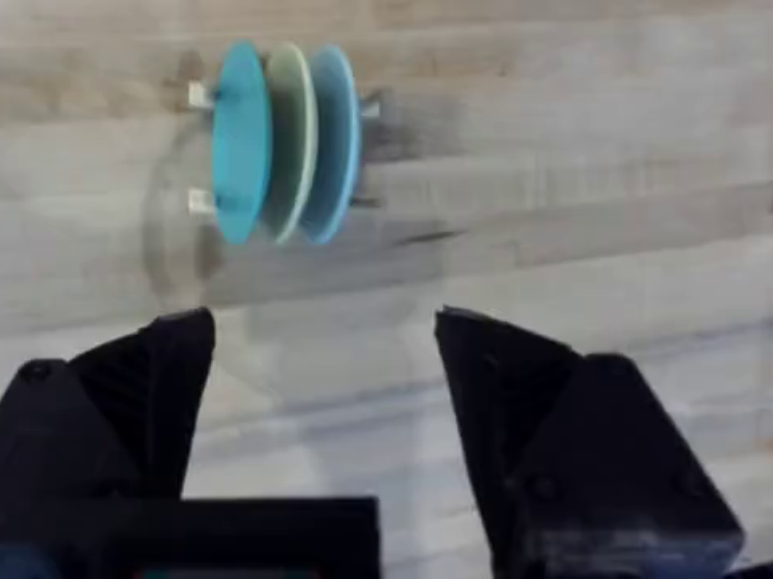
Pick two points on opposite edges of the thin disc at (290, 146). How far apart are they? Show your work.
Actual size ~ 10.1 cm
Edges: (289, 237), (293, 46)
Size in the image = sqrt((293 - 289)**2 + (237 - 46)**2) = 191 px
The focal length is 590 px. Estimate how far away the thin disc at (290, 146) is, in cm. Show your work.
Depth = focal length * actual size / size in the image = 590 * 10.1 / 191 = 31.2 cm
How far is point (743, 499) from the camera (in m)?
0.536
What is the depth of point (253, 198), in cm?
31.6
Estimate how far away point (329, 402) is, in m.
0.442
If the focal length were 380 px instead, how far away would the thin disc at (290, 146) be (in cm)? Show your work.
Depth = focal length * actual size / size in the image = 380 * 10.1 / 191 = 20.1 cm
